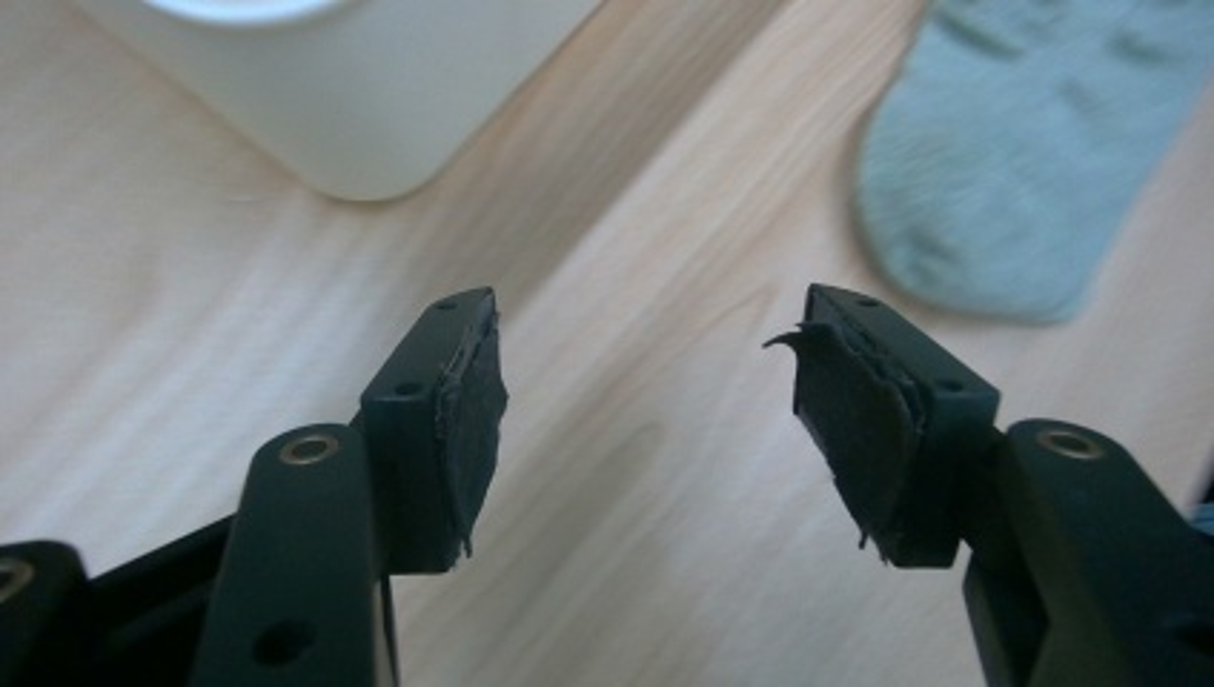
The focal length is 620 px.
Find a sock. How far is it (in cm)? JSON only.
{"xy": [1035, 107], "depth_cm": 18.8}
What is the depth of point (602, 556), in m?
0.15
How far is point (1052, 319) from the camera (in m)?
0.17
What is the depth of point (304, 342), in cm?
16.1
